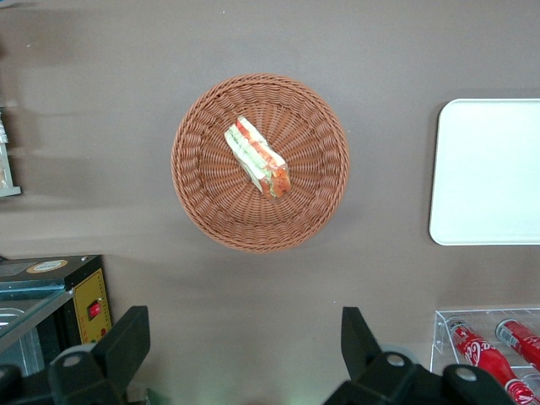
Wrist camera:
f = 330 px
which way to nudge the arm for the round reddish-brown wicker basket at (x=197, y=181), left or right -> Left
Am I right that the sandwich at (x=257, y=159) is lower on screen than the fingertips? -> No
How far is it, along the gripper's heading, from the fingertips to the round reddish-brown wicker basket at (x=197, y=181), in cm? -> 42.5 centimeters
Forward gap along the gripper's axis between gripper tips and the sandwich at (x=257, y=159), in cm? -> 33.2 centimeters
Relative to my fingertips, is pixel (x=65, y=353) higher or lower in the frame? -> Lower
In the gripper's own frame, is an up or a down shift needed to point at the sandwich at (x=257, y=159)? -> Up
